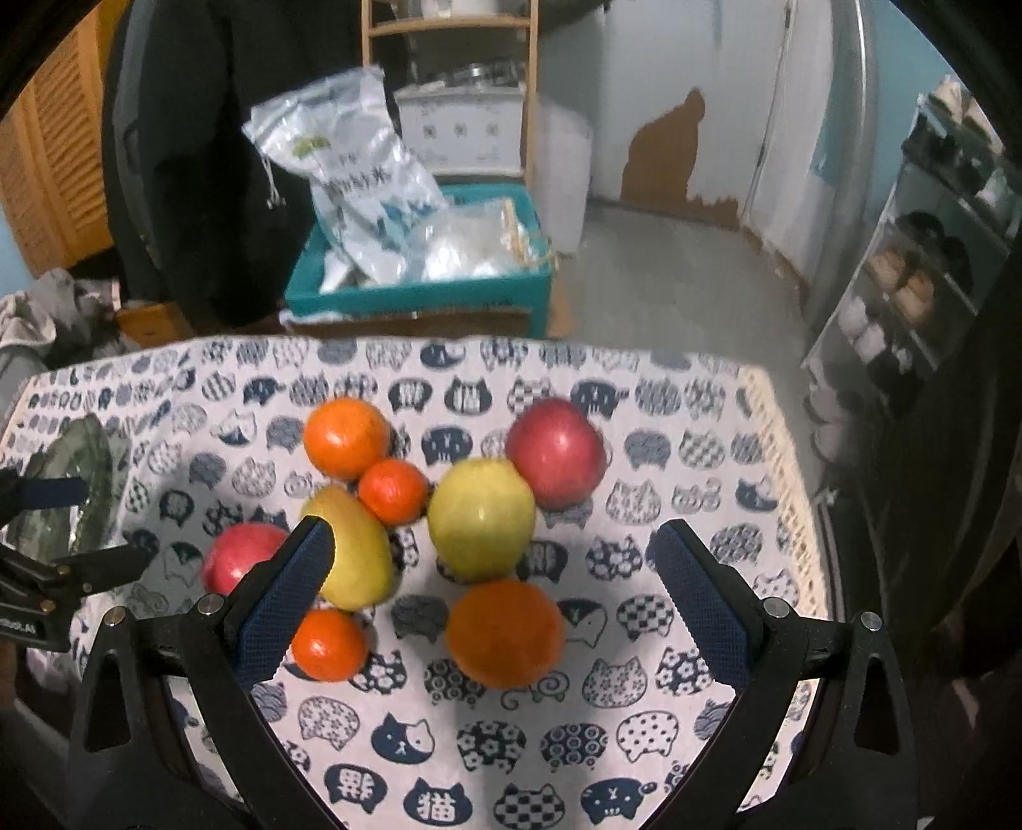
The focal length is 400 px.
If the image were displayed upside down on a monitor, which of the apple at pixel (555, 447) or the small orange fruit at pixel (505, 629) would a viewer see further down the screen? Return JSON. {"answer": "the apple"}
In a coordinate system for this image where y increases upward, would the small orange fruit at pixel (505, 629) get a lower y value than the apple? Return JSON. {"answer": "yes"}
